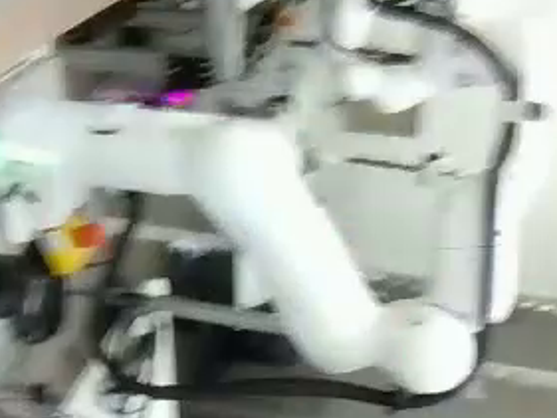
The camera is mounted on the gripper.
**Looking at this photo, what's the depth of point (343, 157) (m)?**
approx. 3.21 m

**What's the distance from my viewpoint to point (324, 161) (m)?**
approx. 3.25 m

**Give me the range from the camera to point (213, 8). (in m)**
approx. 1.86 m

**Compute the depth of point (409, 84) in camera coordinates. (in m)**
approx. 1.83 m

